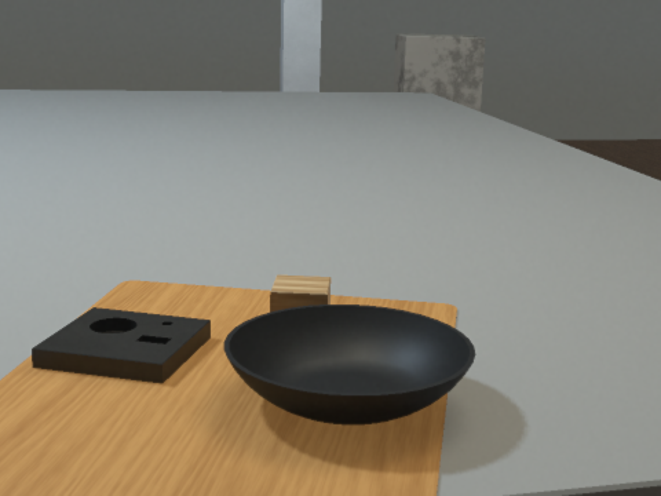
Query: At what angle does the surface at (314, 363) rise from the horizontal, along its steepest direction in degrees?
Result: 29°
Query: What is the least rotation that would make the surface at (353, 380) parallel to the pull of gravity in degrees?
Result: 90°
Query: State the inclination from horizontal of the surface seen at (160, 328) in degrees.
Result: 2°
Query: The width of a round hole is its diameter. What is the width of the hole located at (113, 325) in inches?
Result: 1 in
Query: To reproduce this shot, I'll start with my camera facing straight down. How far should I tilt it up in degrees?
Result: 75°
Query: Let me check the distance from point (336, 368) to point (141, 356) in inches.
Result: 5 in
